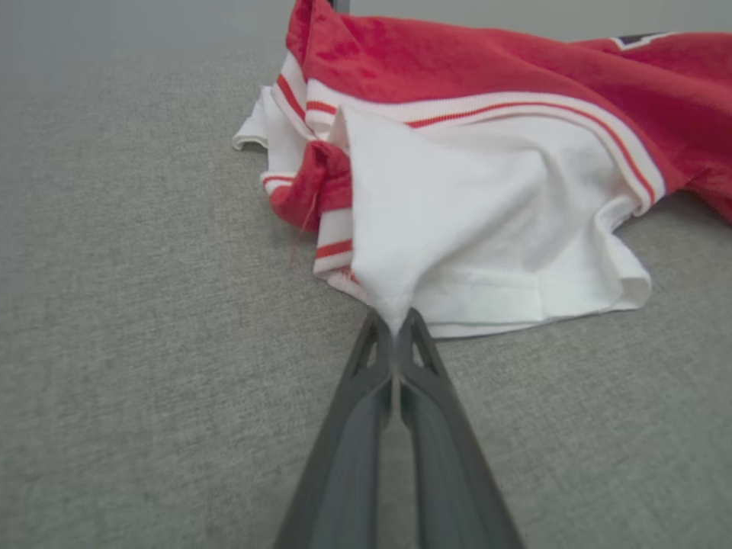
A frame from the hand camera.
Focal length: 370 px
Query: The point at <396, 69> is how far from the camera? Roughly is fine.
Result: approximately 155 mm
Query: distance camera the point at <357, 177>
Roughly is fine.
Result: approximately 106 mm
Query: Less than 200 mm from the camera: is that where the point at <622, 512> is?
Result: yes
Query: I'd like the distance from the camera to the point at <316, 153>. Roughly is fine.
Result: approximately 122 mm
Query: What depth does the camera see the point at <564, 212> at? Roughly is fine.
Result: approximately 129 mm
